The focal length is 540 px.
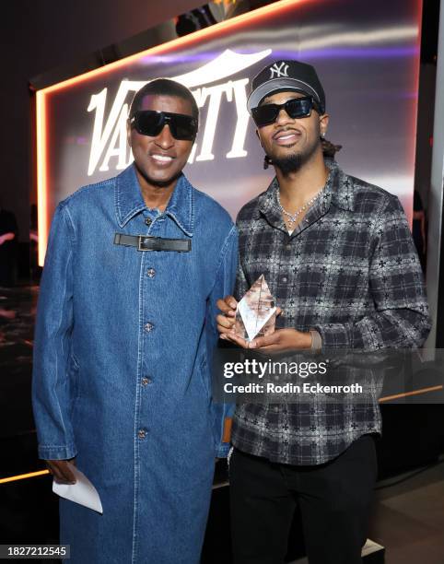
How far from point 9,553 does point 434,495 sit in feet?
7.93

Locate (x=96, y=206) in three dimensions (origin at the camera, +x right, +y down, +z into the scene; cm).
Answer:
(-34, -20, 146)

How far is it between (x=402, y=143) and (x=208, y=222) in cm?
195

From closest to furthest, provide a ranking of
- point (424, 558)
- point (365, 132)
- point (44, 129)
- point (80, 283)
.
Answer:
1. point (80, 283)
2. point (424, 558)
3. point (365, 132)
4. point (44, 129)

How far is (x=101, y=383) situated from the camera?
4.71 feet

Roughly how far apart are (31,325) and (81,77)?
383cm

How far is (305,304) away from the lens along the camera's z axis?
5.22ft

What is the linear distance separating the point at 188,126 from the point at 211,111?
133 inches

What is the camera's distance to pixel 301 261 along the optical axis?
62.7 inches

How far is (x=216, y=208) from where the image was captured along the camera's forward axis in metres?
1.62

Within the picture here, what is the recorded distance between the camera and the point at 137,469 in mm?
1464

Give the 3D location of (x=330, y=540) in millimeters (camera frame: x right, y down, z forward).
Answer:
(311, 744, 1567)

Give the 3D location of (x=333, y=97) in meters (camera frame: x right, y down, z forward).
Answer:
(0.71, -1.18, 3.47)

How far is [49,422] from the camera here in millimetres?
1449

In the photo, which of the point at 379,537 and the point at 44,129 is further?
the point at 44,129

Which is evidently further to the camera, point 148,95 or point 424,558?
point 424,558

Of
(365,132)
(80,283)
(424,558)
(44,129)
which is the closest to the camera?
(80,283)

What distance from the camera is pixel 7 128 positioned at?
36.8 feet

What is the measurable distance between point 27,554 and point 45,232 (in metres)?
7.09

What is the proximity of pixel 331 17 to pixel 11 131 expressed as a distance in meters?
9.36

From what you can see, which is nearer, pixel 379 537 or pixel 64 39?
pixel 379 537

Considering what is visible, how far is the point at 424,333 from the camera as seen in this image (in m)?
1.51

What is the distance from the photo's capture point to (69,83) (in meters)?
7.65
